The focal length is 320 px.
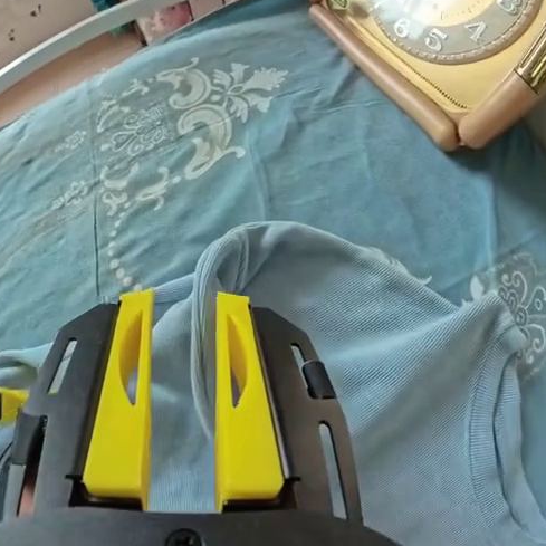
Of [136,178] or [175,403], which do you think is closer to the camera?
[175,403]

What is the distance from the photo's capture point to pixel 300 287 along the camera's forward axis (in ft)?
1.311

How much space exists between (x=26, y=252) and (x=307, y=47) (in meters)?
0.728

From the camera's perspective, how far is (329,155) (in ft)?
1.574

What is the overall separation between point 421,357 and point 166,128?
55.6 centimetres

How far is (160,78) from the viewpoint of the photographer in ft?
2.064

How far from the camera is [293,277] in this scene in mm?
405

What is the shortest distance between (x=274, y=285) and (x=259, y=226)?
0.249 feet

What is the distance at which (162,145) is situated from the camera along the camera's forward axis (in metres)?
0.535

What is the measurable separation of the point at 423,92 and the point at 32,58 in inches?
37.48

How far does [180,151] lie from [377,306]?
1.335 feet

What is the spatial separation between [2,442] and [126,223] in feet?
1.390

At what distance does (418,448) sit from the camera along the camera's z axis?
302 millimetres

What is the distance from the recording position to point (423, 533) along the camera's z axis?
0.884 ft

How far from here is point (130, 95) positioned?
0.621m

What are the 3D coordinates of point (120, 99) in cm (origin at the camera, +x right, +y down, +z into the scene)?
(-32.7, -41.5, 62.0)

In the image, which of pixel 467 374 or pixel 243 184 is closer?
pixel 467 374

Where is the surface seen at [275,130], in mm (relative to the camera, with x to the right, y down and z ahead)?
(12, -239, 513)

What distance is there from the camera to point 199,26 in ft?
2.355

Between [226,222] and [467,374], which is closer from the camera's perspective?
[467,374]

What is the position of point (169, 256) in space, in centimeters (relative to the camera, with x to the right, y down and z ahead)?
(-14.9, -2.6, 44.3)
